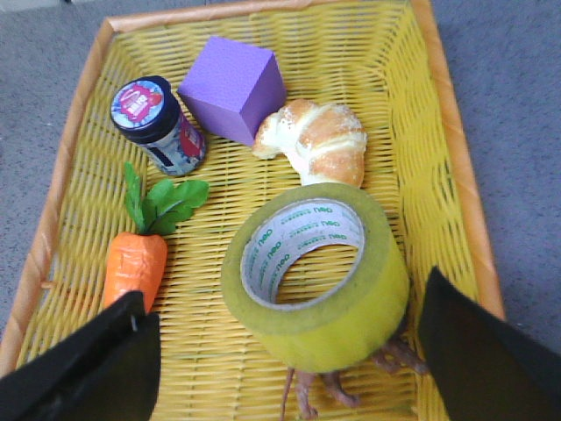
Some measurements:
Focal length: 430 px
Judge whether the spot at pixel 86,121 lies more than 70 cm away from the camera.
Nope
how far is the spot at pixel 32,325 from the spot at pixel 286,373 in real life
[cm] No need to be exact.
17
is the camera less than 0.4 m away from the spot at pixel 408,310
Yep
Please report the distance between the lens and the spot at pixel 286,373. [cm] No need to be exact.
29
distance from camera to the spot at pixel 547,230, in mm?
322
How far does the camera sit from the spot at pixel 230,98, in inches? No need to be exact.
13
